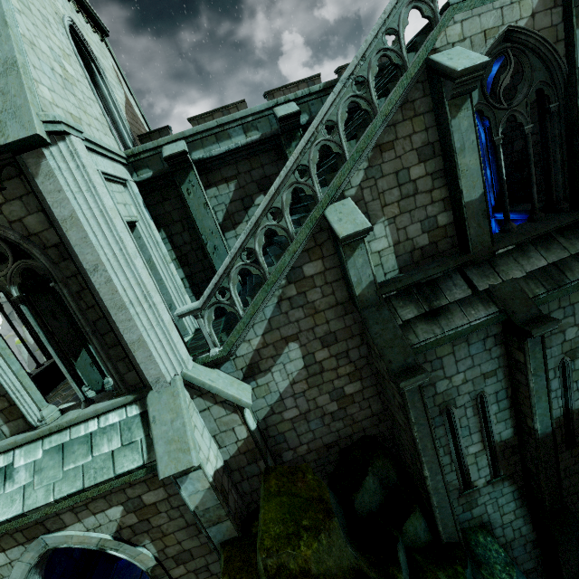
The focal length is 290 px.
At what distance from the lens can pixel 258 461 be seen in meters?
7.46

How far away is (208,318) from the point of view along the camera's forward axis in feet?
23.1

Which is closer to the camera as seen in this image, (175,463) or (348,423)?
(175,463)

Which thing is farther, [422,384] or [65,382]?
[65,382]

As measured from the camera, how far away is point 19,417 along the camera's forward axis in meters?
6.37

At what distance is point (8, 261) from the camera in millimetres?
5680

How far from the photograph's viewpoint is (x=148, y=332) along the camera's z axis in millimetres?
6070

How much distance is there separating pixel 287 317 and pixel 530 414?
6.61 metres

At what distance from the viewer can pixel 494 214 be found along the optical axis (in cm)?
1018

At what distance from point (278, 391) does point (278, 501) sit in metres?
2.45

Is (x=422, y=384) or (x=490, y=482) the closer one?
(x=422, y=384)

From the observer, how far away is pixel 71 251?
557 cm

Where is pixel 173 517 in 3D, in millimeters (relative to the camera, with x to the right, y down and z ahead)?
(-2689, 5283, 6695)

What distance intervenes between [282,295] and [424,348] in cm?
358

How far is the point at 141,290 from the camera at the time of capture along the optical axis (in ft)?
19.8

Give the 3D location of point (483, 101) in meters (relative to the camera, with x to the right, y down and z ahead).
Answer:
(4.56, -4.41, 6.80)

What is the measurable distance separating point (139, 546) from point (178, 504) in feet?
4.67

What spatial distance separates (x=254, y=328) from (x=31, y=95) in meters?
5.99

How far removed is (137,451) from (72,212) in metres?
4.94

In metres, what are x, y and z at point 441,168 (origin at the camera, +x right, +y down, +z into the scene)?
(3.71, -2.94, 7.04)

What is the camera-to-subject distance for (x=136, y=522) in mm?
6574

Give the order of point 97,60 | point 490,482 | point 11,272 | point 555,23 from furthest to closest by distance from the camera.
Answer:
1. point 97,60
2. point 490,482
3. point 555,23
4. point 11,272

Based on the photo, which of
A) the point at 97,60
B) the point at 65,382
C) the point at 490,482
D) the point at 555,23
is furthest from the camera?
the point at 65,382
